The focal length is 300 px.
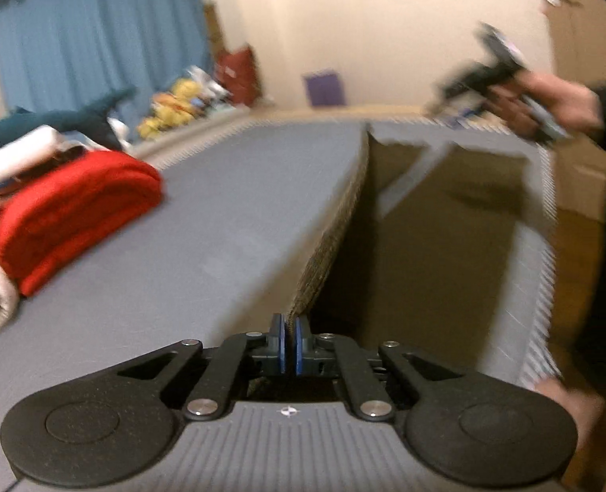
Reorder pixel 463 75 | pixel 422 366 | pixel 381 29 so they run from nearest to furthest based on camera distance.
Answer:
1. pixel 422 366
2. pixel 463 75
3. pixel 381 29

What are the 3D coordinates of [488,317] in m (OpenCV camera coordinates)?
(0.208, 0.078, 0.276)

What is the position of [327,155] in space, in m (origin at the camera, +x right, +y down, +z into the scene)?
(0.075, -0.272, 0.854)

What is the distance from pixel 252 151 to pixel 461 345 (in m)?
1.041

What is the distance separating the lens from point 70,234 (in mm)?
642

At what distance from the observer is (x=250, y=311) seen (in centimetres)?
38.0

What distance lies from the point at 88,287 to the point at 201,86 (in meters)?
1.426

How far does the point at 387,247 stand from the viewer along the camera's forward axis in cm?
42.3

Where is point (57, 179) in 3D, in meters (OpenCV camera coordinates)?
(-0.670, -0.186, 0.583)

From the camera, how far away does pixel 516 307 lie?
0.271 meters

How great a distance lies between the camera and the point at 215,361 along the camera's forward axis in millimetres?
81

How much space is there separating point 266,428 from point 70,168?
92.7 centimetres

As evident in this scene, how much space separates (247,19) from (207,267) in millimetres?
1638

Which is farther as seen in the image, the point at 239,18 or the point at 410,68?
the point at 239,18

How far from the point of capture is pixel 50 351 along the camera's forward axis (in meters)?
0.369

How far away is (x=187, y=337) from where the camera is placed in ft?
1.184

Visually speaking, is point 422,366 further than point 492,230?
No

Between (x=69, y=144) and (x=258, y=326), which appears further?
(x=69, y=144)

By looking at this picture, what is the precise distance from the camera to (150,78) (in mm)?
1605

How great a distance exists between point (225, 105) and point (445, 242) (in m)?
1.608

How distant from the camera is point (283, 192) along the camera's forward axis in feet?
2.261

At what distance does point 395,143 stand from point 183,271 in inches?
27.07

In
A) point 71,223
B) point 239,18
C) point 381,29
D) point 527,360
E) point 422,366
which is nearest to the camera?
point 422,366
